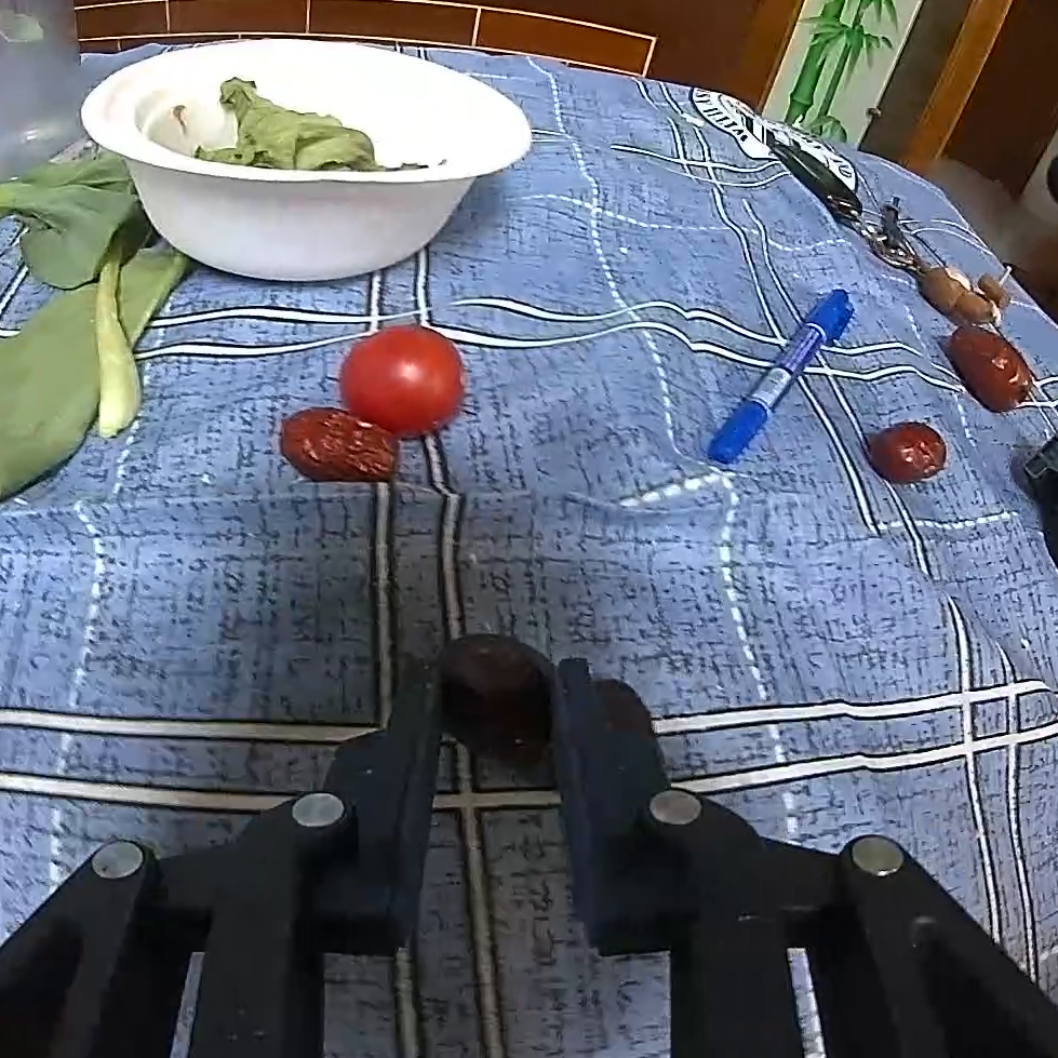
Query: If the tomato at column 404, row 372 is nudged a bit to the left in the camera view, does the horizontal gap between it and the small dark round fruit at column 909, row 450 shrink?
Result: No.
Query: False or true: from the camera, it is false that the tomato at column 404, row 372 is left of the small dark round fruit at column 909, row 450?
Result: False.
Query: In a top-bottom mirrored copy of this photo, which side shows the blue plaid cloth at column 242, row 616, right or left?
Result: Left.
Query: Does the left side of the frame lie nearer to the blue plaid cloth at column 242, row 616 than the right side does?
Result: Yes.
